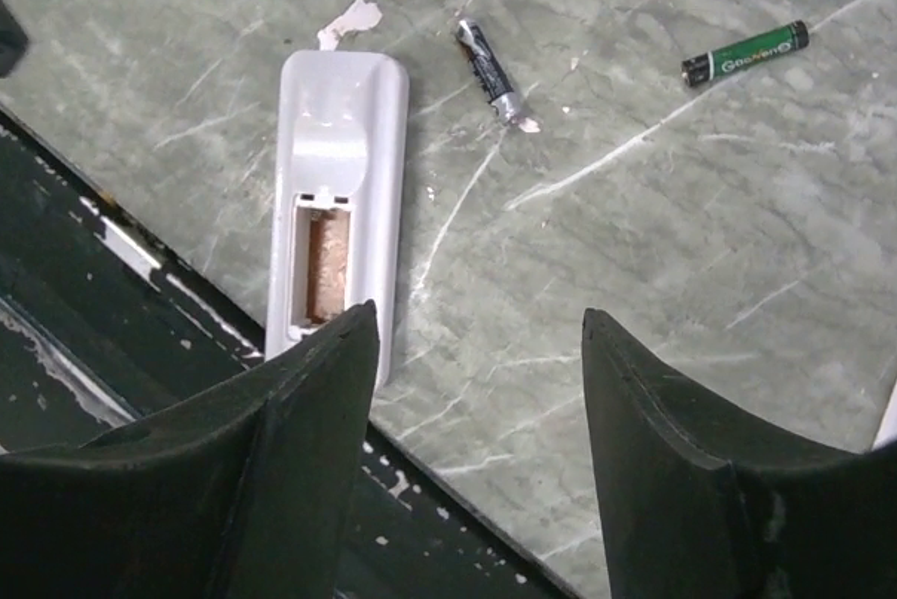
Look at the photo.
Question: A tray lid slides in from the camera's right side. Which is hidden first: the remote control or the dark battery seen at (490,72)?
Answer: the dark battery

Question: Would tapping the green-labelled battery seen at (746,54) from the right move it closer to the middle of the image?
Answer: yes

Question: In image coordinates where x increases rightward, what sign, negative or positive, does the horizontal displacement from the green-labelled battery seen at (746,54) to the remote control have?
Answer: negative

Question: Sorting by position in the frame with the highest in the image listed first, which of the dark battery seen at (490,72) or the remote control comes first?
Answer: the dark battery

